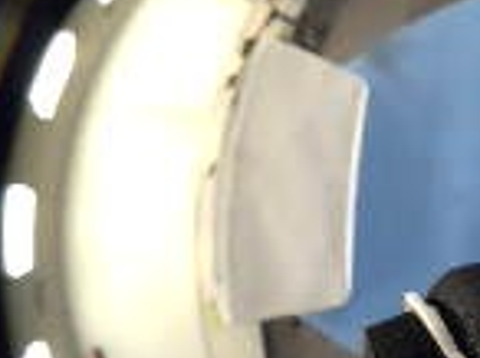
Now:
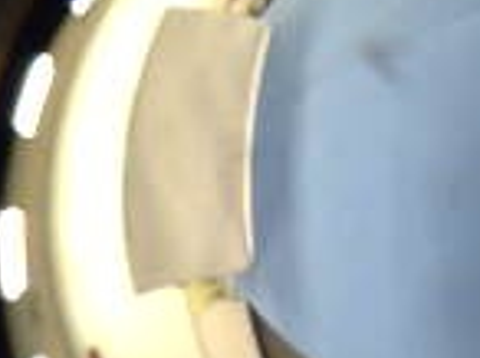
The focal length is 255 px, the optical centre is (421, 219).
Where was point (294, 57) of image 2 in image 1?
[408, 125]
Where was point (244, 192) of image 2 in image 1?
[346, 234]
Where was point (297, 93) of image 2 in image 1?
[419, 160]
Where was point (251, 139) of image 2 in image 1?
[352, 188]
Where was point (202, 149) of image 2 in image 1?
[312, 194]
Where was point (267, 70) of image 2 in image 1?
[369, 127]
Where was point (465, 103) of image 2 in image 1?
out of view
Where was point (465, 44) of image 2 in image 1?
out of view
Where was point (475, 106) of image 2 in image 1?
out of view
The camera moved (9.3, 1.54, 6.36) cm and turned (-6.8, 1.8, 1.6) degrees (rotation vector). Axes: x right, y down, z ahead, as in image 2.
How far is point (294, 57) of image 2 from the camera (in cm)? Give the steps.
Match in image 1: (408, 125)
Lens distortion: too large to triangulate
Estimated depth ≈ 19.6 cm
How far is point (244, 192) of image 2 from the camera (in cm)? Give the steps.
Match in image 1: (346, 234)
Lens distortion: too large to triangulate
Estimated depth ≈ 24.8 cm
